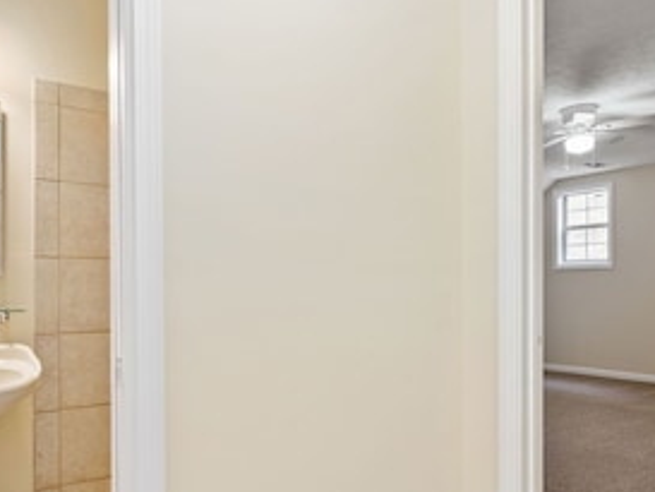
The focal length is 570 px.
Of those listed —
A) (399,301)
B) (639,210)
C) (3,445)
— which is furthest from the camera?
(639,210)

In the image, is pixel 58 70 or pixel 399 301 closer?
pixel 399 301

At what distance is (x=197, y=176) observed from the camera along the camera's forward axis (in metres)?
1.31

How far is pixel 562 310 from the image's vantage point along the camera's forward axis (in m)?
7.68

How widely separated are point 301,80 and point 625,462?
3.50 meters

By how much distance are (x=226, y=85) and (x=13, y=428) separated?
1655 mm

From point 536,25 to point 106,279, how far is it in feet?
6.00

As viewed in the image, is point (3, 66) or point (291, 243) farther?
point (3, 66)

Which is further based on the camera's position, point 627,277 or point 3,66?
point 627,277

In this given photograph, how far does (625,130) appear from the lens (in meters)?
5.23

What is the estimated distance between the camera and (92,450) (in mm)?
2285

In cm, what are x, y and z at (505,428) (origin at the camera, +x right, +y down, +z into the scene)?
(51, 54, 170)

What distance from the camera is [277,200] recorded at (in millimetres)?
1445

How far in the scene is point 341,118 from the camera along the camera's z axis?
1597 mm

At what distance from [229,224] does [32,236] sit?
4.15 feet

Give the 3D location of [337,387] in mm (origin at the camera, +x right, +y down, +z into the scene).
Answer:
(15, 392, 1554)

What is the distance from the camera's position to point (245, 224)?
1.38 m

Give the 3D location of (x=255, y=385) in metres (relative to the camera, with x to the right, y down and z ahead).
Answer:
(-0.19, 0.35, 1.39)

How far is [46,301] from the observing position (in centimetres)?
219

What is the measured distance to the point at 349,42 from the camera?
5.34 feet

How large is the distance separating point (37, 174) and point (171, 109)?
1.24 metres

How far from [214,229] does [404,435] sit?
2.85 feet

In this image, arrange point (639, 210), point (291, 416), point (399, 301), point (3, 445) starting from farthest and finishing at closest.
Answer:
point (639, 210)
point (3, 445)
point (399, 301)
point (291, 416)
